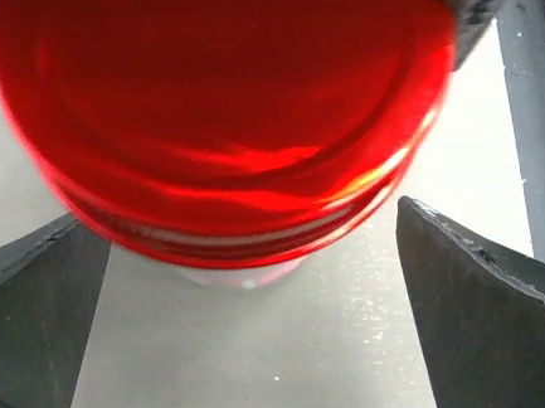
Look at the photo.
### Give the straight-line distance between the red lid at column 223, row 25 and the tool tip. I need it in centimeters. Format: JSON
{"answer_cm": 9.0}

